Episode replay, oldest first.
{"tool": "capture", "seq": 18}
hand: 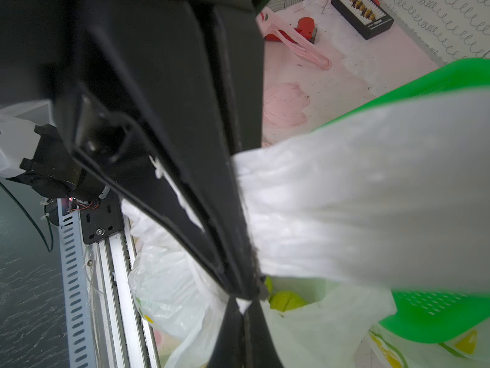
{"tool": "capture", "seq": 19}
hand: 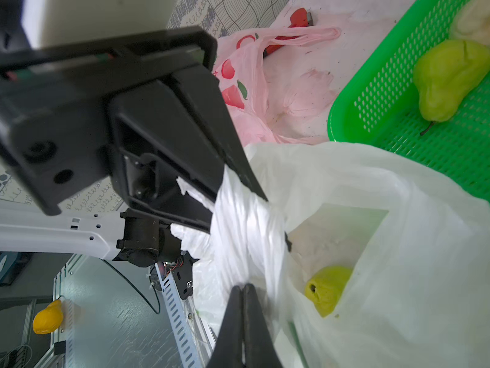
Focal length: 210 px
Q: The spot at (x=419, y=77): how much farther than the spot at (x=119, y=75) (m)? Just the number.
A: 0.202
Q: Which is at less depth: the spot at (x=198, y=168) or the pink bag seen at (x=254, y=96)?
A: spot at (x=198, y=168)
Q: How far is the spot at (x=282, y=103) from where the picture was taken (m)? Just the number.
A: 0.442
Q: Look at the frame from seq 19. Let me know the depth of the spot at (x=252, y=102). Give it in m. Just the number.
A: 0.374
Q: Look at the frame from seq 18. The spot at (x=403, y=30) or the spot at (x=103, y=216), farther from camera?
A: spot at (x=403, y=30)
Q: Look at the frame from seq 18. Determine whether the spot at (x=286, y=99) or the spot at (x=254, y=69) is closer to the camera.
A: spot at (x=254, y=69)
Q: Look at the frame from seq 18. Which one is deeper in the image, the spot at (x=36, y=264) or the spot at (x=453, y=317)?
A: spot at (x=36, y=264)
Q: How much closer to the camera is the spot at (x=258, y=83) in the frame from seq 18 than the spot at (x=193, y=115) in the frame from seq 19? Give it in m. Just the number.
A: 0.023
